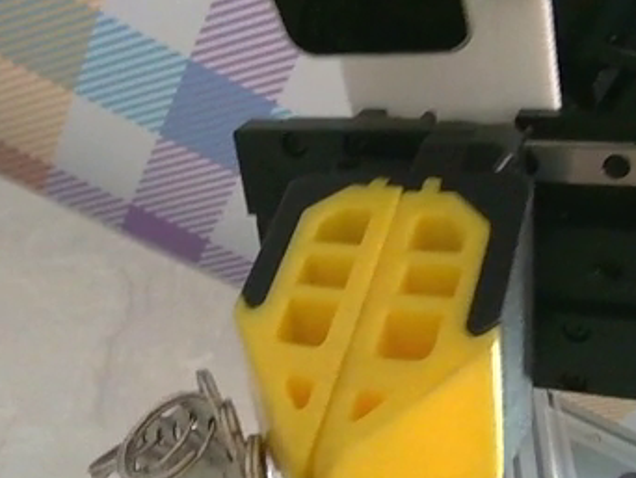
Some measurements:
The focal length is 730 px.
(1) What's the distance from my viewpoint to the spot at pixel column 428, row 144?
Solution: 6.1 inches
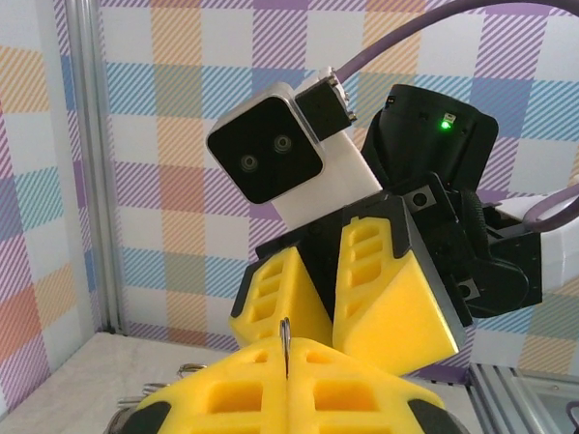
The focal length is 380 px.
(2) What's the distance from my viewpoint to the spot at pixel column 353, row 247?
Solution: 5.4 inches
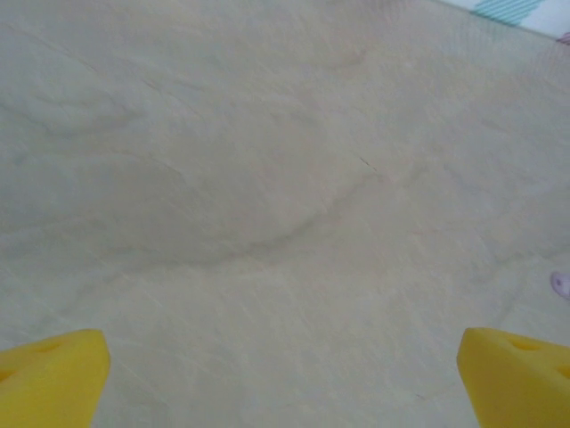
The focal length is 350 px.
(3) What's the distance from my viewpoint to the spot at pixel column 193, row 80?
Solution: 11.2 inches
